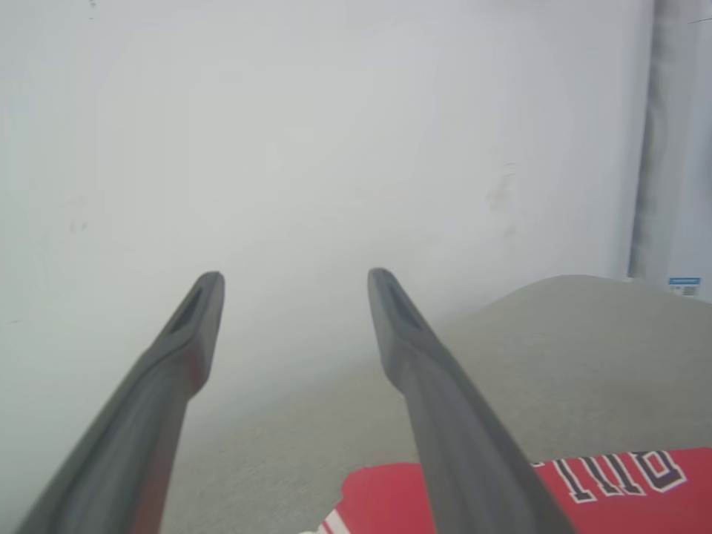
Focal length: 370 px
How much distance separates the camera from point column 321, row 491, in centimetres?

31.3 cm

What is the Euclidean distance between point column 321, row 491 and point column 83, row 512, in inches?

12.3 in

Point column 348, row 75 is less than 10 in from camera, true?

No

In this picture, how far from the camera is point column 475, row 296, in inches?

29.6 in

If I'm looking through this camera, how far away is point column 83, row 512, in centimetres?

4.5 cm

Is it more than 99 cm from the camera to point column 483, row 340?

No

